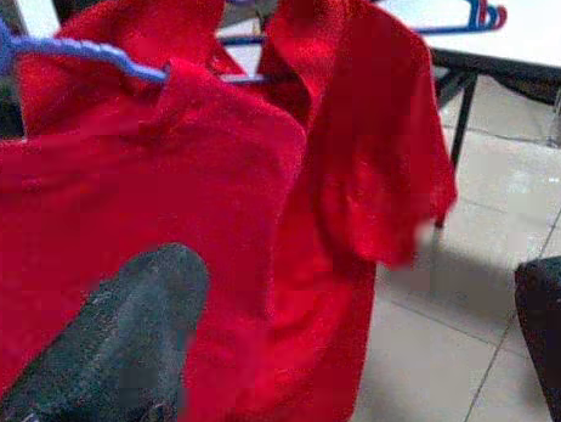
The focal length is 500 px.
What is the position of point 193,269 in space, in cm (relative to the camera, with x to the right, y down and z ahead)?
(-1.6, 1.1, 9.4)

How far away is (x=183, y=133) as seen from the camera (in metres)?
0.266

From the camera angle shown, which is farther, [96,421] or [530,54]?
[530,54]

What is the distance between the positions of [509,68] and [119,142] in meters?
0.495

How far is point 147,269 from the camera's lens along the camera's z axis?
82 millimetres

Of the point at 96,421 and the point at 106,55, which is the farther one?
the point at 106,55

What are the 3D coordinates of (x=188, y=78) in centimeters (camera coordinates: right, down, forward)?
(-4.5, -6.5, 25.1)

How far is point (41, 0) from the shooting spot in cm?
90.7

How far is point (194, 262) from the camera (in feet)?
0.311

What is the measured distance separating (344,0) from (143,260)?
0.938 ft

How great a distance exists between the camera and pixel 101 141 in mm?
261

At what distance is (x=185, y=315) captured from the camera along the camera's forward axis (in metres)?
0.090

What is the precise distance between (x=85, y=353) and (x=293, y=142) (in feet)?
0.717

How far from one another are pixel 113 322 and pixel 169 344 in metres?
0.015

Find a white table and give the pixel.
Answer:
(555,24)

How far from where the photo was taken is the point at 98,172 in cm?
26.9

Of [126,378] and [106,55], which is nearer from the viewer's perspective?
[126,378]

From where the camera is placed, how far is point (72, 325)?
70 millimetres
